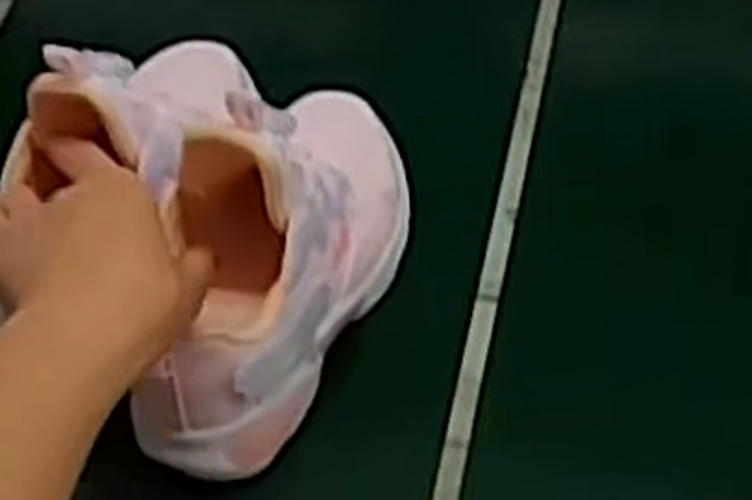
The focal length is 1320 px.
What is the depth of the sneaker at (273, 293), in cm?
58.4
